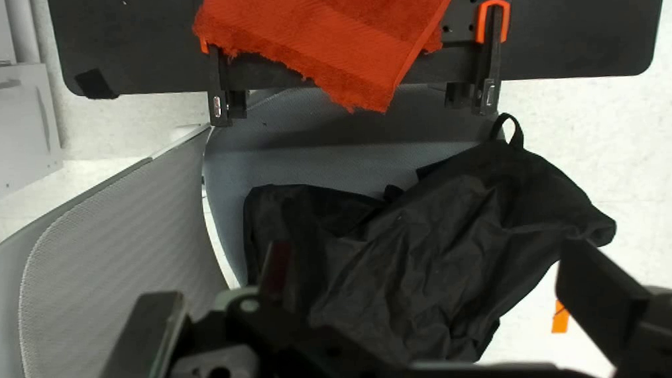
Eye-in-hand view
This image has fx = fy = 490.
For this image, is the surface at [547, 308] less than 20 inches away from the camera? No
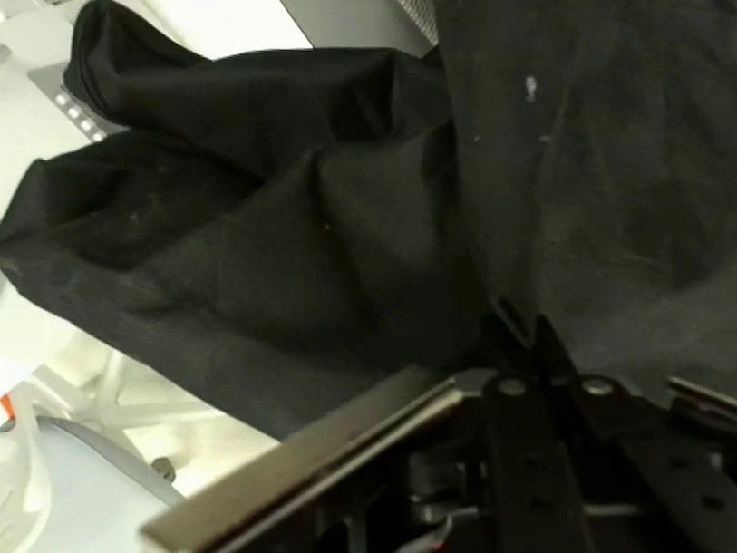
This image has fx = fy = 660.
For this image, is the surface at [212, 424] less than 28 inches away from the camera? No
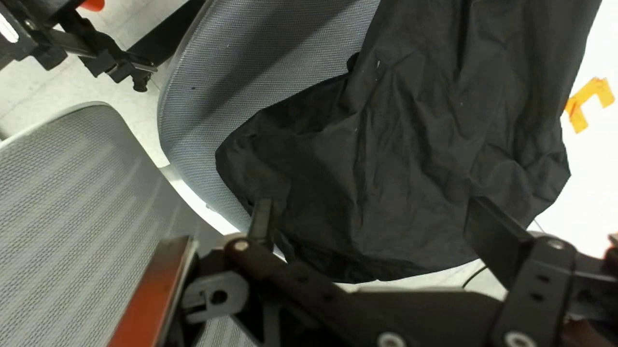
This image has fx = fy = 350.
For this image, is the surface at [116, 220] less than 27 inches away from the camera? Yes
